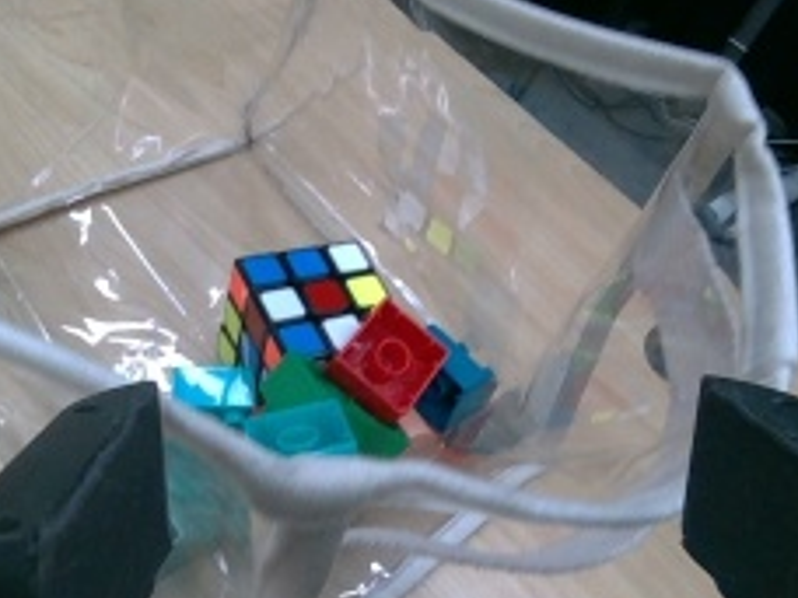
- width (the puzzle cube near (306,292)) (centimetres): 7
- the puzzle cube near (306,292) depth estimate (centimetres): 30
